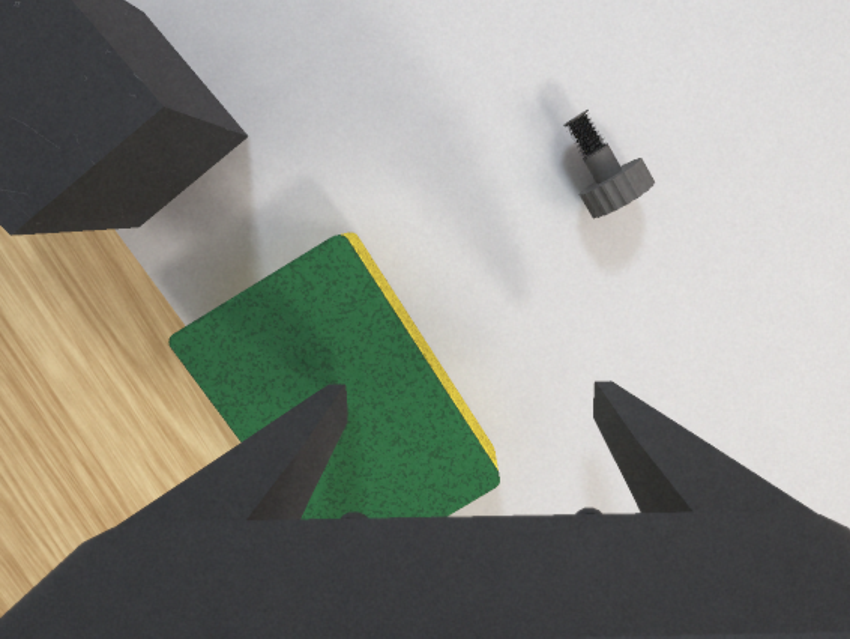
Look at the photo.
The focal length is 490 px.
The up/down offset of the bolt at pixel <607, 172> from the tool axis, in the gripper's frame, is 71mm up.
In the tool frame, the up-or-down offset from the tool line to the cube at pixel <92, 102> is 86mm up.
In the end effector frame, the vertical misalignment between the approach axis and the sponge at pixel <382, 367> is 7mm up.
According to the wrist camera, point <721, 83> sits relative to the claw's center line at 103mm up.
